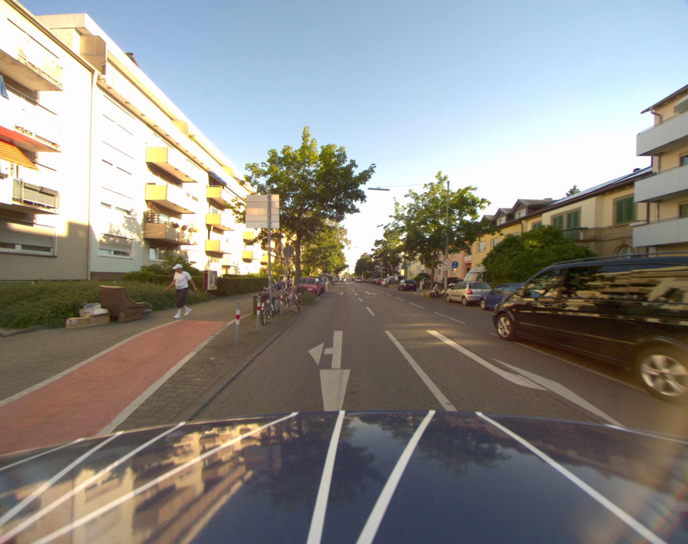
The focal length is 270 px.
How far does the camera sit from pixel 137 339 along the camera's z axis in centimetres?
616

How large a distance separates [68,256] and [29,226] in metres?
2.05

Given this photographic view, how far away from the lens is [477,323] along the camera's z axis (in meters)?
10.0

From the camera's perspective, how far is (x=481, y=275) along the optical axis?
927 inches

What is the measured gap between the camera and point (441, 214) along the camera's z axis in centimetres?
2333

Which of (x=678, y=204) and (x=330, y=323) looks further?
(x=678, y=204)

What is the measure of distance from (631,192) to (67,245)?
33546mm

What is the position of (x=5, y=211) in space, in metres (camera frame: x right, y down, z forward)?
(-13.88, -2.45, 10.92)

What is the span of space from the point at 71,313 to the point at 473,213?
2222cm

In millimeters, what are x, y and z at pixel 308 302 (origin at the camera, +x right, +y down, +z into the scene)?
(-1875, 1654, 14108)

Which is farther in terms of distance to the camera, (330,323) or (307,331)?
(330,323)

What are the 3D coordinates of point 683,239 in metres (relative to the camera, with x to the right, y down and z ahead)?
(17.35, -1.64, 13.69)

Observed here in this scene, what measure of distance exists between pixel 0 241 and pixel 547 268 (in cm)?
2731

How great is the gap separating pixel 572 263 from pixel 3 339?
23919mm

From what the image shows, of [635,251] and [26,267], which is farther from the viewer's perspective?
[635,251]

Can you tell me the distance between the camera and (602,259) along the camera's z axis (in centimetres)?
1627

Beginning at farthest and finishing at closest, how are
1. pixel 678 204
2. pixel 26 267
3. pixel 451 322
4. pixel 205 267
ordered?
pixel 205 267 > pixel 678 204 > pixel 26 267 > pixel 451 322

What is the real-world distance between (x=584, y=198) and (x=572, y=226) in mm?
2172

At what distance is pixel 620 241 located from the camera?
18.2m

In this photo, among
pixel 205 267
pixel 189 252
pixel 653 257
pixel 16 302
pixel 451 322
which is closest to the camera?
pixel 16 302

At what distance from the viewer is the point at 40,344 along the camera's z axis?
5.48 meters

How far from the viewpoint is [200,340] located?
20.6ft

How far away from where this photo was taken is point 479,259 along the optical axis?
3684cm
